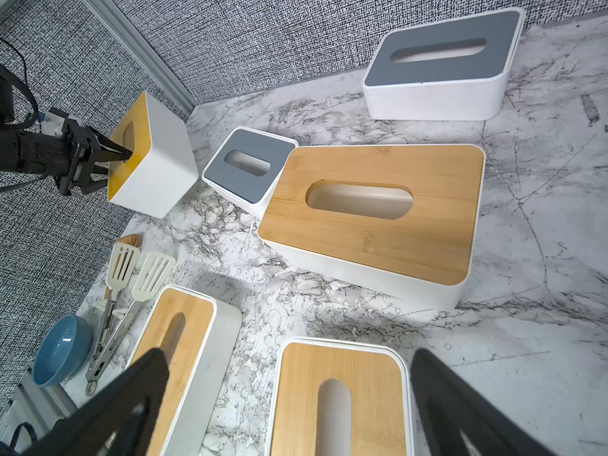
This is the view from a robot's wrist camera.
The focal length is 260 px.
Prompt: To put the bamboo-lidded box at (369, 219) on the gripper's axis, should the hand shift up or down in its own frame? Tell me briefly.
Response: Go down.

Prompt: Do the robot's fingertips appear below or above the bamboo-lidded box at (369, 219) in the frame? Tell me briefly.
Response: The robot's fingertips appear below the bamboo-lidded box at (369, 219) in the frame.

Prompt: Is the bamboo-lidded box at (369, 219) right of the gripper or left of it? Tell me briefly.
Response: Right, that's it.

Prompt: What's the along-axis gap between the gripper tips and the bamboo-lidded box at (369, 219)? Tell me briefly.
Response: Roughly 16 cm ahead of the tips.

